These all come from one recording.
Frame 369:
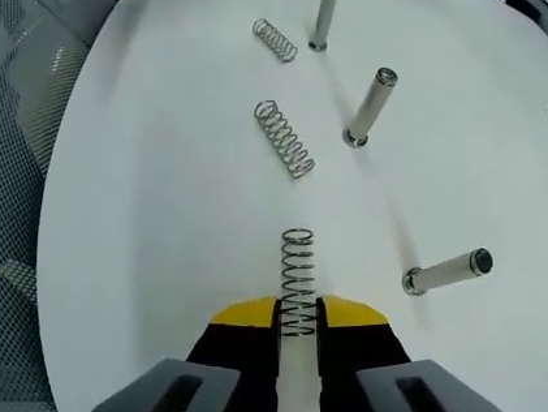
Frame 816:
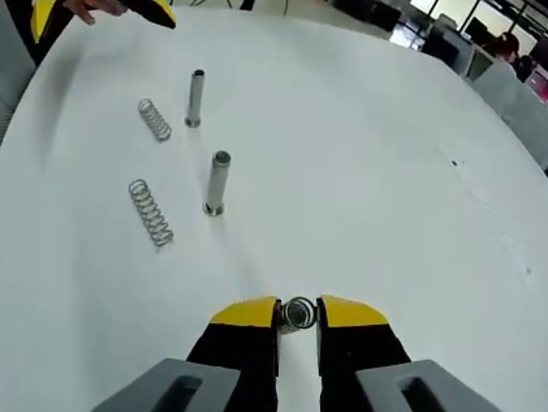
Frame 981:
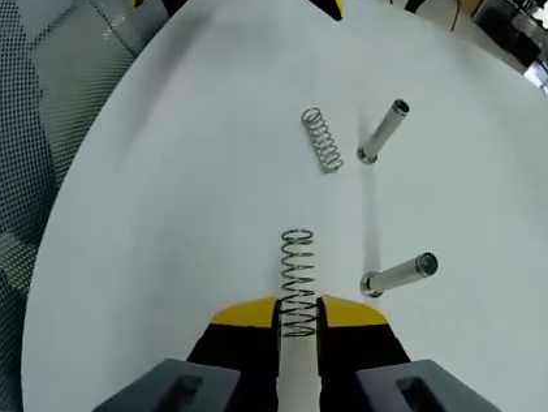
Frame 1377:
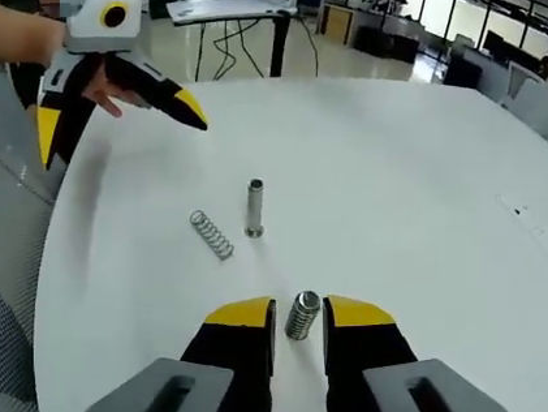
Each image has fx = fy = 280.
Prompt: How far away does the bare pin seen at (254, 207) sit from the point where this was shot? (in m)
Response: 0.23

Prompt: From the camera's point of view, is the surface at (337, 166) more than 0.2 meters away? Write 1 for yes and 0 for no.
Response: 1

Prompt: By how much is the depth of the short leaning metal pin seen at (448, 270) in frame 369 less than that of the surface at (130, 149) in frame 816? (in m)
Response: 0.11

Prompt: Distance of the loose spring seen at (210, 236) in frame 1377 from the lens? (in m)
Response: 0.24

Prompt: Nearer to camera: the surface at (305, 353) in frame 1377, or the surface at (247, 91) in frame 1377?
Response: surface at (305, 353) in frame 1377

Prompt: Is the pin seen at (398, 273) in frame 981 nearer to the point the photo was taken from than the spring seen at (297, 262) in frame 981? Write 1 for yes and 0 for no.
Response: 1

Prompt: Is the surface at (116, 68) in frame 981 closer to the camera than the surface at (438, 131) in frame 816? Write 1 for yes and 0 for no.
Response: 1

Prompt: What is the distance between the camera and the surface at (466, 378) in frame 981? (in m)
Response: 0.14

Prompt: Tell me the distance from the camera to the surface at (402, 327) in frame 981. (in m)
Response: 0.15

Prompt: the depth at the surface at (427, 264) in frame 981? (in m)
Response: 0.11

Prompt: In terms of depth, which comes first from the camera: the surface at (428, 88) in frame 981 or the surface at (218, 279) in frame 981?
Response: surface at (218, 279) in frame 981

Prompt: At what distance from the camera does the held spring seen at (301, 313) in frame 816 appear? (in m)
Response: 0.12

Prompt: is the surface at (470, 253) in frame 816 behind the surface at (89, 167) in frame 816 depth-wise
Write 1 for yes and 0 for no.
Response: 1

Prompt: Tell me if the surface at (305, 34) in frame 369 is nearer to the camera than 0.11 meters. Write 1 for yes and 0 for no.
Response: 0

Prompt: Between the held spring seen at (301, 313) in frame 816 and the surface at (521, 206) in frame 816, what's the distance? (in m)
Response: 0.54

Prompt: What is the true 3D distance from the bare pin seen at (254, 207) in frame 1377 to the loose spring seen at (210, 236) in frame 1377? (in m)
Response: 0.05

